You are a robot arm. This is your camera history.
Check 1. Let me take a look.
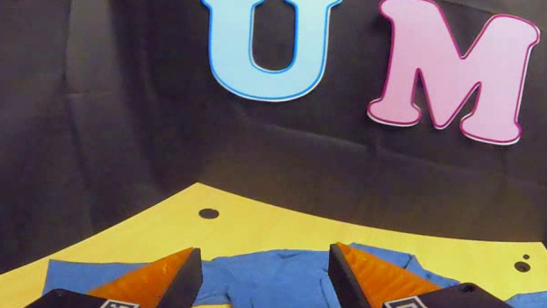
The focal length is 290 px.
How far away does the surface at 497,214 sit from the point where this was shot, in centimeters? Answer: approx. 55 centimeters
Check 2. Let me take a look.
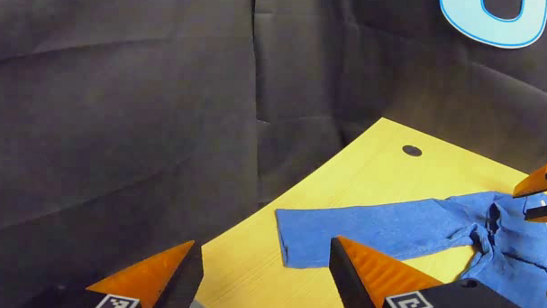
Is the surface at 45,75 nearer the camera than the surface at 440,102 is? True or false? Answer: true
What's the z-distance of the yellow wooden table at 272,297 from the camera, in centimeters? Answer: approx. 34 centimeters
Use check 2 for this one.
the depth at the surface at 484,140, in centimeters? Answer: approx. 67 centimeters
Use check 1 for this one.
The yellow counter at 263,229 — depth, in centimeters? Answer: approx. 70 centimeters
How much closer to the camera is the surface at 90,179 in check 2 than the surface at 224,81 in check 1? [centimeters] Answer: 12 centimeters
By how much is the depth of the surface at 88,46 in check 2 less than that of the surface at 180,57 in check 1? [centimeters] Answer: 26 centimeters
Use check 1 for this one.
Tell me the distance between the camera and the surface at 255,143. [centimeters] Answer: approx. 75 centimeters
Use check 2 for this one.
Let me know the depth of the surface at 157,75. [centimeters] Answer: approx. 60 centimeters
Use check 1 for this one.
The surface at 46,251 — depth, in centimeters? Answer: approx. 70 centimeters
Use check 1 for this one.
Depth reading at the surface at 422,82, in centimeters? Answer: approx. 53 centimeters
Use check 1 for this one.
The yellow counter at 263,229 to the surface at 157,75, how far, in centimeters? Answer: approx. 56 centimeters
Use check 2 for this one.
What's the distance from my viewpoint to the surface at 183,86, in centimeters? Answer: approx. 66 centimeters
